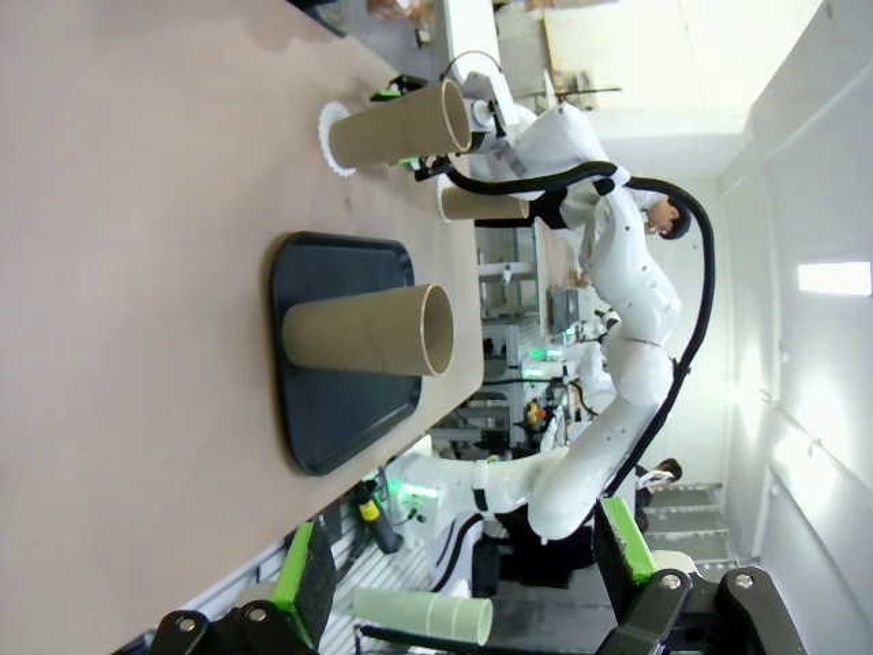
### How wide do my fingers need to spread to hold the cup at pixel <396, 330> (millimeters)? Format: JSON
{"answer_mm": 71}

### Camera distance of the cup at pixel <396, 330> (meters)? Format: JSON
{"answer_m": 0.422}

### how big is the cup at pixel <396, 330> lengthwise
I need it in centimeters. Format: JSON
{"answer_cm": 17.2}

